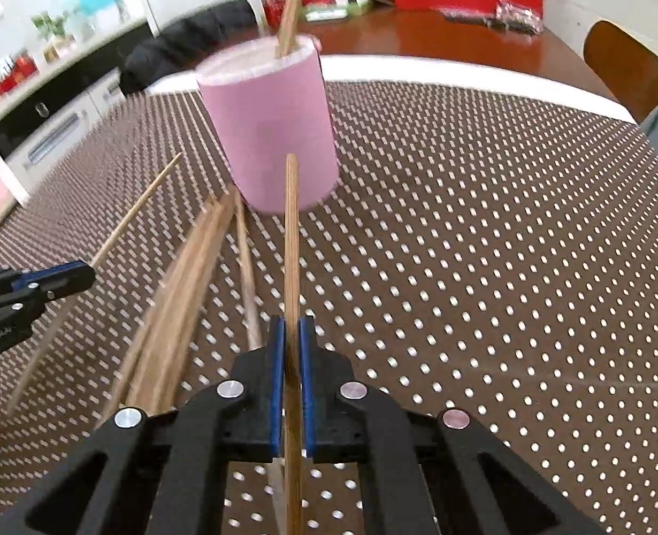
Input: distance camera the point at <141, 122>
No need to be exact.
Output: 40 centimeters
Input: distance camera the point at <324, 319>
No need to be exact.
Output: 18 centimeters
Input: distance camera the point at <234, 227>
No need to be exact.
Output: 23 centimeters
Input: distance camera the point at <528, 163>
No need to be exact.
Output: 23 centimeters
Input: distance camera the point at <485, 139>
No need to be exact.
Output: 26 centimeters
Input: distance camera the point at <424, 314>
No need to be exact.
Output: 17 centimeters
